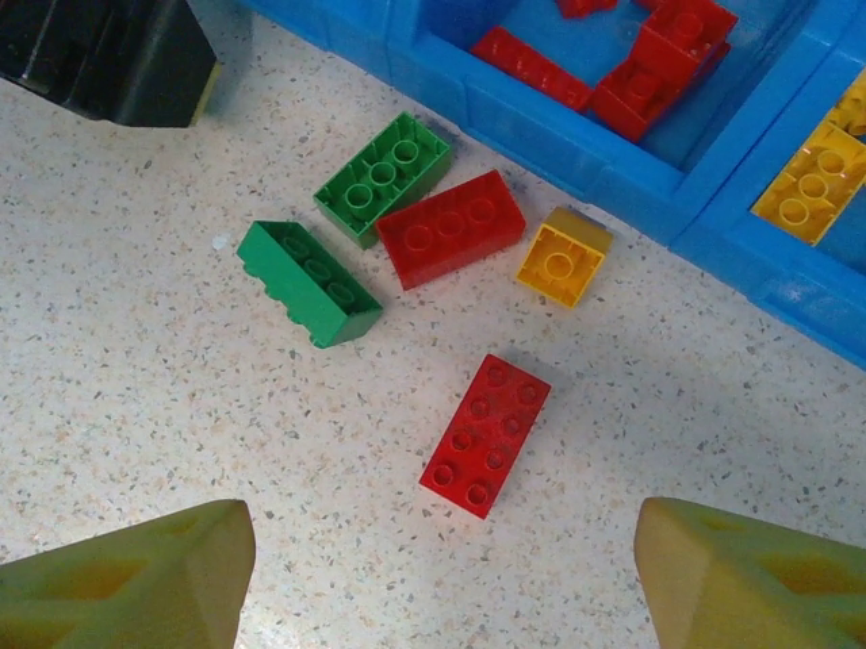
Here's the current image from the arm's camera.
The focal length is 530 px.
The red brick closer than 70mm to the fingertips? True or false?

false

